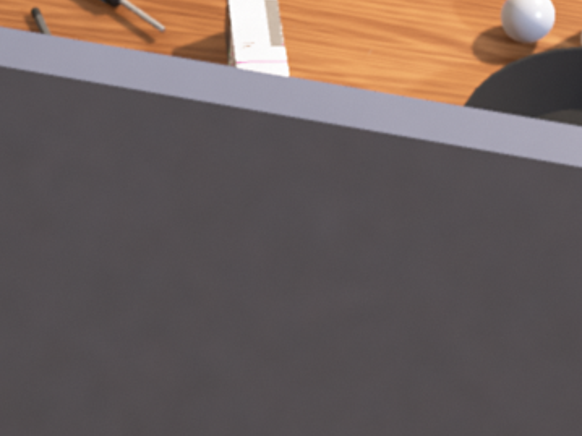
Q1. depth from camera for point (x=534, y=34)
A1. 151 centimeters

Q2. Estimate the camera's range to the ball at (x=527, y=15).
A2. 150 centimeters

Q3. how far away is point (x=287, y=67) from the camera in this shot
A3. 149 centimeters

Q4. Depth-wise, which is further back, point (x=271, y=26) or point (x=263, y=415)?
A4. point (x=271, y=26)

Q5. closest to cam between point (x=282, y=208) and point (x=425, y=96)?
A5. point (x=282, y=208)

